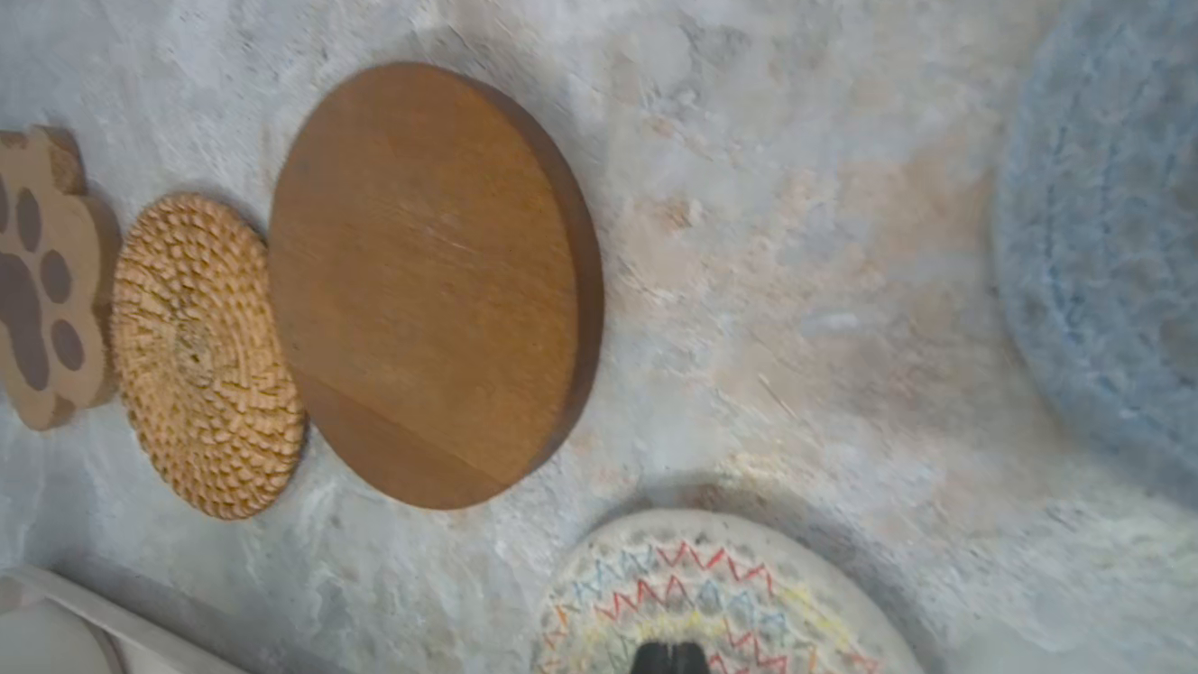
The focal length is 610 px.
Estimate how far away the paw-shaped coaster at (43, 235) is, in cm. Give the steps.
Real span ≈ 12.6 cm
Opposite edges: (35, 428), (44, 128)
Apparent span = √((44 − 35)² + (428 − 128)²) = 300 px
Distance = focal length × real span / apparent span = 610 × 12.6 / 300 = 25.6 cm
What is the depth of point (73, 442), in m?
0.272
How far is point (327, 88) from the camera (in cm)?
17.7
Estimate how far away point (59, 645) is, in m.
0.259
